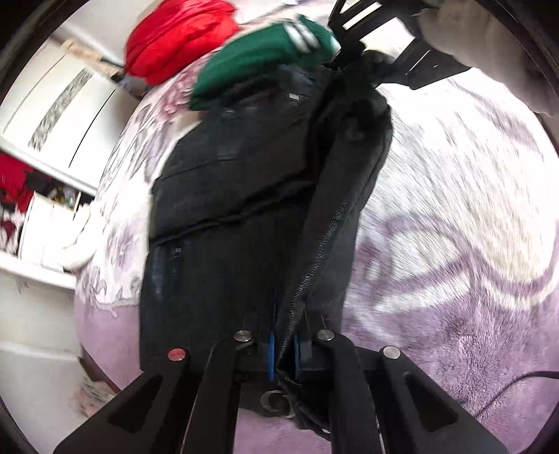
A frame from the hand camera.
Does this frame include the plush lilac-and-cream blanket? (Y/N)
Y

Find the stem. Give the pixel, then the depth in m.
no stem visible

